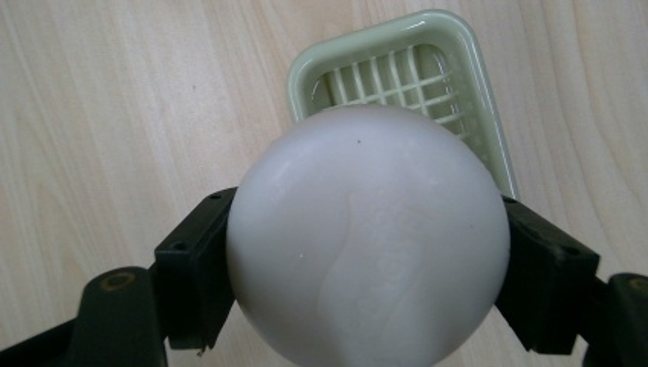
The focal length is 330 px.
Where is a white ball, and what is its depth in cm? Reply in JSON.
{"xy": [367, 230], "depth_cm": 6.6}
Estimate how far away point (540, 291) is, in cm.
6.9
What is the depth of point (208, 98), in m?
0.179
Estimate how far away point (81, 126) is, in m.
0.184
